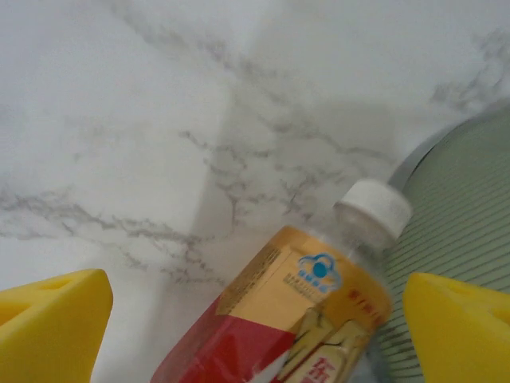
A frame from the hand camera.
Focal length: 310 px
Should the jaws be shifted right to match up with the bottle?

Yep

Up or down, in the image from the gripper's camera, to point the fingers at the bottle?

Seen from the hand camera, aiming at the bottle calls for a shift down.

